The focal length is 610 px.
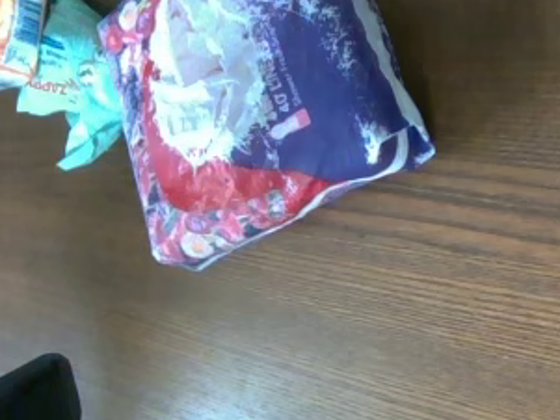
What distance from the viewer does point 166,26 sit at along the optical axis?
0.250 meters

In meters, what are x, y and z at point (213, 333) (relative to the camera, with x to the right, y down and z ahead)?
(-0.032, 0.063, 0.322)

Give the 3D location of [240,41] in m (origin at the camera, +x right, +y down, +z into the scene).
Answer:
(-0.014, -0.064, 0.231)

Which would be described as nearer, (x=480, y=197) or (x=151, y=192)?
(x=480, y=197)

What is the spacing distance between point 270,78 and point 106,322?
21.1 centimetres

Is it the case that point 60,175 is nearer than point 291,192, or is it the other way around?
point 291,192

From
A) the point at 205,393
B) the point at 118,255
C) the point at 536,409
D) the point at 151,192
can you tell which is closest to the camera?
the point at 536,409

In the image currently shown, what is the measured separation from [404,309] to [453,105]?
8.8 centimetres

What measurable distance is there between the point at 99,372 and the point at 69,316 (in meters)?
0.042

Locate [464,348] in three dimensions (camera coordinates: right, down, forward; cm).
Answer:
(7.4, 5.5, 23.6)

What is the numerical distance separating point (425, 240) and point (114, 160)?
0.208 meters

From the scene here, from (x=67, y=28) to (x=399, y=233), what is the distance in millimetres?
219

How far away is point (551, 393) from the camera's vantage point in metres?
0.214

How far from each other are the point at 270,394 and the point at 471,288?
116 millimetres

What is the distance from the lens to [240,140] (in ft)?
0.757

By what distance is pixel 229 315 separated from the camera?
31.6 centimetres

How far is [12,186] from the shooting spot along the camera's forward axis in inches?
17.53

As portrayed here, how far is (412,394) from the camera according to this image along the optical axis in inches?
9.85

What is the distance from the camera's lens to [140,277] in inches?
14.13

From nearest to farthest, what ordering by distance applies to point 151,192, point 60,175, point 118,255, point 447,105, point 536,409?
1. point 536,409
2. point 447,105
3. point 151,192
4. point 118,255
5. point 60,175

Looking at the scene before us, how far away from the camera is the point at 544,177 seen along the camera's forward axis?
0.712ft

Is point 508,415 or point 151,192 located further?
point 151,192

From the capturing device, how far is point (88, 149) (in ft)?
1.089
